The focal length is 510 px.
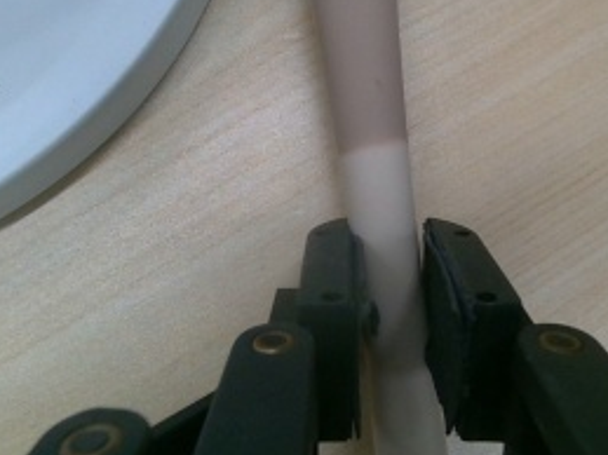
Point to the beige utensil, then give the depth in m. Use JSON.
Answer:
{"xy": [379, 184], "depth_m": 0.087}

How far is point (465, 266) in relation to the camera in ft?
0.26

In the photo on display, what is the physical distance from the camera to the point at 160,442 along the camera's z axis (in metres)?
0.06

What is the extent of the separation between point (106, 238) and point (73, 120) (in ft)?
0.08

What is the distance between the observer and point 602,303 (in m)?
0.12

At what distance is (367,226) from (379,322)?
0.67 inches

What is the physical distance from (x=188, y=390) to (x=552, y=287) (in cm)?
8.5

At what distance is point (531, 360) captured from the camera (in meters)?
0.06

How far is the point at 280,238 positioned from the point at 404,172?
3.6 centimetres

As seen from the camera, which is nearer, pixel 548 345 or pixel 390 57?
pixel 548 345

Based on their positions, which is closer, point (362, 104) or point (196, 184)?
point (362, 104)

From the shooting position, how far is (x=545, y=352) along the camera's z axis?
6.3 cm

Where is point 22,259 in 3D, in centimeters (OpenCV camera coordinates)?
(-5.8, 0.7, 10.9)

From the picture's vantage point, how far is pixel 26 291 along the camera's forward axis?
109 mm

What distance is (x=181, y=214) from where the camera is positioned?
112 millimetres

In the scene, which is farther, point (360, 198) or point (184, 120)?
point (184, 120)

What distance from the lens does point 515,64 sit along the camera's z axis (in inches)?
4.71

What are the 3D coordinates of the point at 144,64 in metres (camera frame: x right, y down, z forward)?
(-0.032, -0.033, 0.105)
